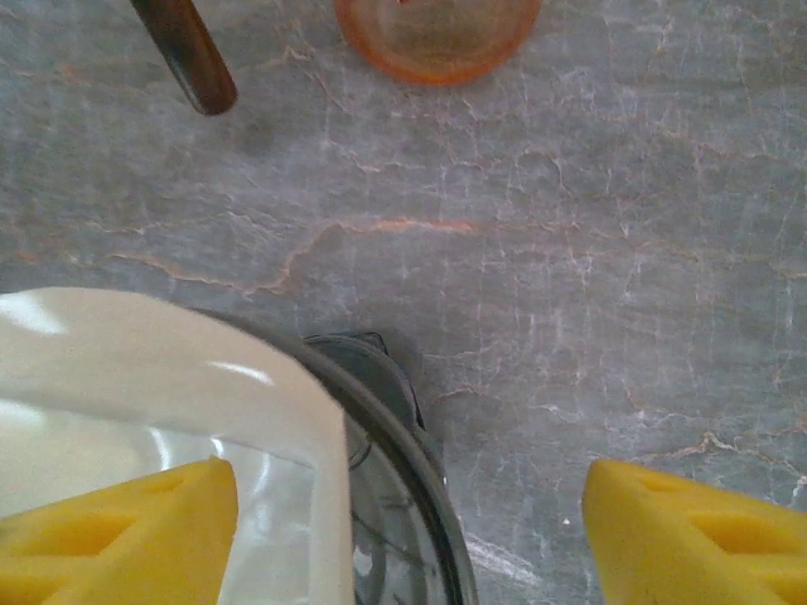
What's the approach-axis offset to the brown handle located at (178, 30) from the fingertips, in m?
0.149 m

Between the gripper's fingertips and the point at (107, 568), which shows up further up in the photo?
the gripper's fingertips

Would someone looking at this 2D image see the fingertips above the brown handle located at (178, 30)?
no

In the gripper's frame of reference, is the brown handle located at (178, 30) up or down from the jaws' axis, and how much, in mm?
83 mm up

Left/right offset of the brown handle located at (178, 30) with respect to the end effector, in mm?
90 mm to the left

